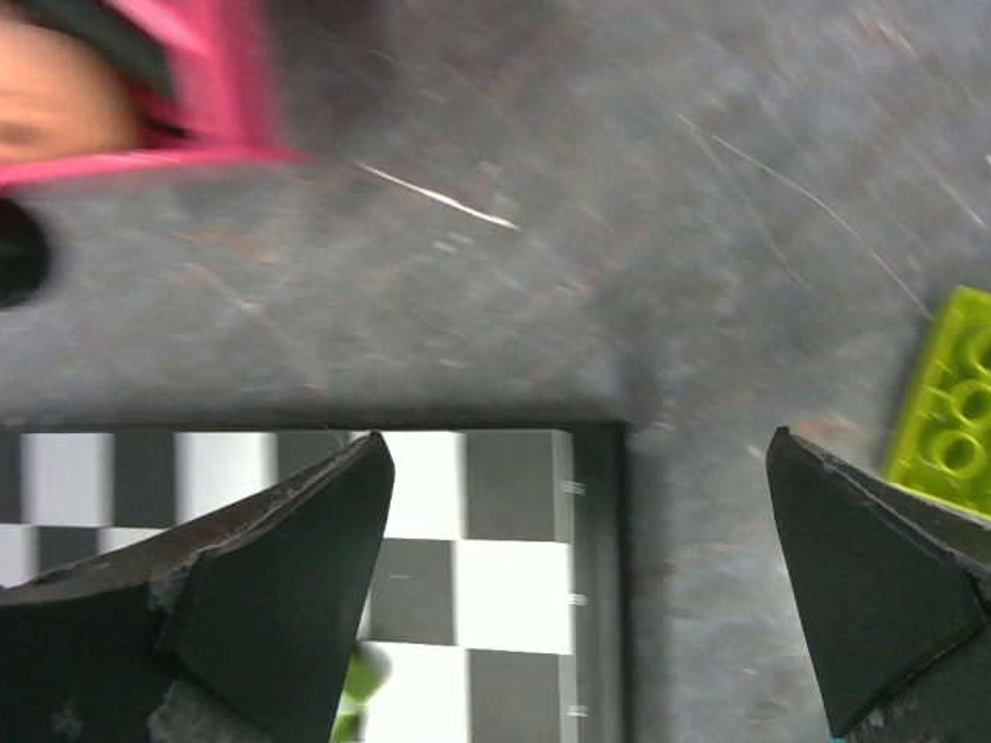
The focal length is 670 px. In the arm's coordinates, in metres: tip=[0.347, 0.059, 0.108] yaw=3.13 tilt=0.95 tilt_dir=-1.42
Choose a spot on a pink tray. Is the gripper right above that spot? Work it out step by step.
Pink tray: pixel (212, 37)
Going straight down, the gripper lands at: (639, 430)
Gap right in the image ≈ -0.067 m
Gap up in the image ≈ 0.083 m
Image right, in the arm's axes = (cos(yaw), sin(yaw)) = (cos(3.13), sin(3.13)) = (-1.000, 0.012)
Image up, in the arm's axes = (-sin(yaw), cos(yaw)) = (-0.012, -1.000)
Move = gap right × image right + gap up × image up = -0.067 × (-1.000, 0.012) + 0.083 × (-0.012, -1.000) = (0.066, -0.084) m
New position = tip + move = (0.347, 0.059) + (0.066, -0.084) = (0.413, -0.025) m
Distance to move = √(0.066² + (-0.084)²) = 0.107 m
Lined up (within 0.02 m)? 0.107 ≥ 0.02, so no
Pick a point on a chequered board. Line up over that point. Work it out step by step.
Chequered board: pixel (48, 499)
Going straight down, the gripper lands at: (639, 430)
Gap right in the image ≈ -0.223 m
Gap up in the image ≈ -0.028 m
Image right, in the arm's axes = (cos(yaw), sin(yaw)) = (cos(3.13), sin(3.13)) = (-1.000, 0.012)
Image up, in the arm's axes = (-sin(yaw), cos(yaw)) = (-0.012, -1.000)
Move = gap right × image right + gap up × image up = -0.223 × (-1.000, 0.012) + (-0.028) × (-0.012, -1.000) = (0.223, 0.025) m
New position = tip + move = (0.347, 0.059) + (0.223, 0.025) = (0.570, 0.084) m
Distance to move = √(0.223² + 0.025²) = 0.224 m
Already lined up (within 0.02 m)? 0.224 ≥ 0.02, so no
